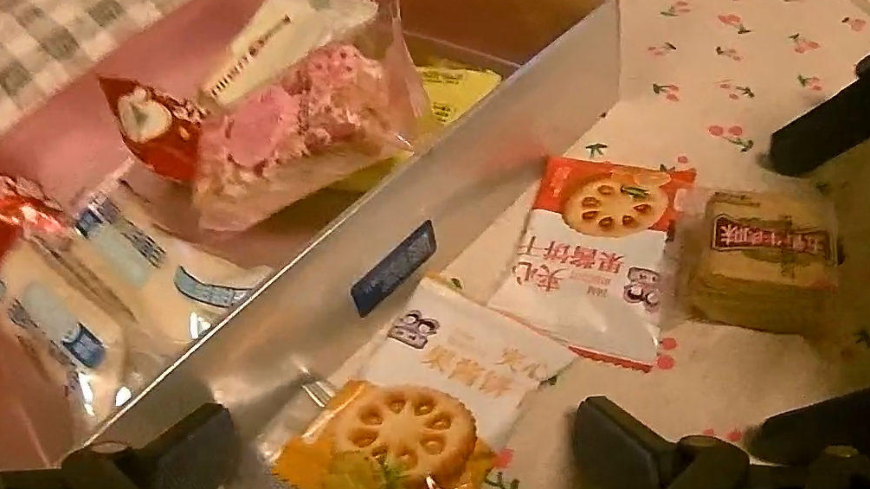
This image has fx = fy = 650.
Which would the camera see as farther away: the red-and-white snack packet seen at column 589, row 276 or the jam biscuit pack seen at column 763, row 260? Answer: The red-and-white snack packet is more distant.
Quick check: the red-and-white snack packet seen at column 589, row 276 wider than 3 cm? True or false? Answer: true
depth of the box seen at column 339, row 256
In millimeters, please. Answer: 166 mm from the camera.
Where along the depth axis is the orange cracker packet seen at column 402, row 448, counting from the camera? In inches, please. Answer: Its depth is about 5.8 in.
